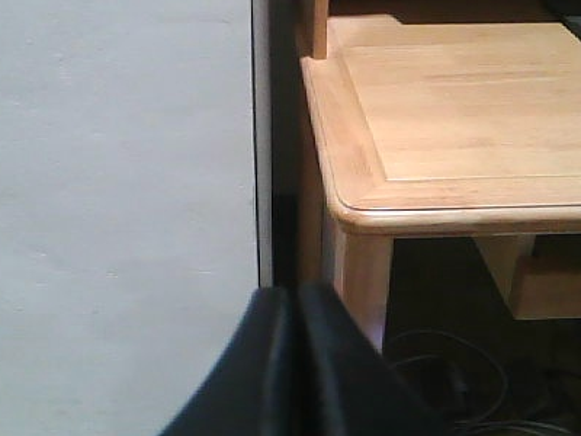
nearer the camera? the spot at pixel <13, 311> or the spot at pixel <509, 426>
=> the spot at pixel <13, 311>
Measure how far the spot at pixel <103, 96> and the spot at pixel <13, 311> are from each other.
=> 317 mm
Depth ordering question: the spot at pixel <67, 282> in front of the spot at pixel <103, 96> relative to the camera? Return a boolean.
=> false
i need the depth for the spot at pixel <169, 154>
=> 805 mm
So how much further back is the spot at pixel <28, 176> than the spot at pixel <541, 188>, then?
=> 267 mm
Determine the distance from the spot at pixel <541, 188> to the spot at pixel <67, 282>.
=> 584 mm
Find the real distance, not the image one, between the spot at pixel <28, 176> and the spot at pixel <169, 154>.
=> 159 mm
